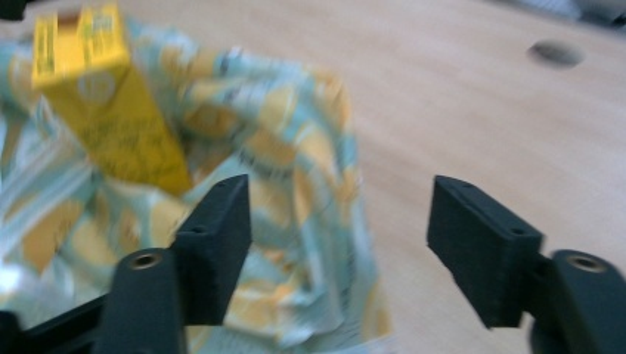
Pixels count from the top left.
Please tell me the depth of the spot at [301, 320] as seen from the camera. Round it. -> Approx. 16 cm
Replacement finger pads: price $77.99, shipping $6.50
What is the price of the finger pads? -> $77.99
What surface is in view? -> It is a light, wood-toned surface, like a tabletop.
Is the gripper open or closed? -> The gripper is open, with its two black fingers apart.
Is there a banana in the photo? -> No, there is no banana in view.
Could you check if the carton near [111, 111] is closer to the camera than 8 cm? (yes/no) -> No
